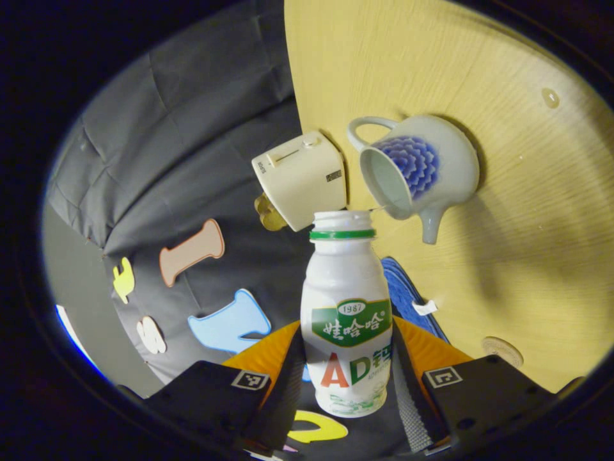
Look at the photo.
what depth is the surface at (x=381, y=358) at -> The surface at (x=381, y=358) sits about 9.4 cm away.
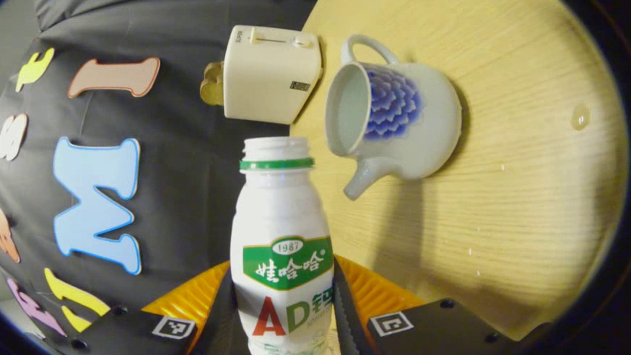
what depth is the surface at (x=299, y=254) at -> The surface at (x=299, y=254) sits about 10.0 cm away.
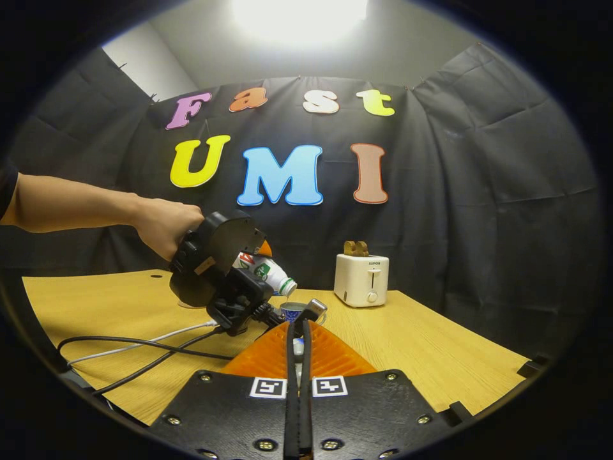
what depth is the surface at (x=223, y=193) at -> The surface at (x=223, y=193) sits about 82.1 cm away.
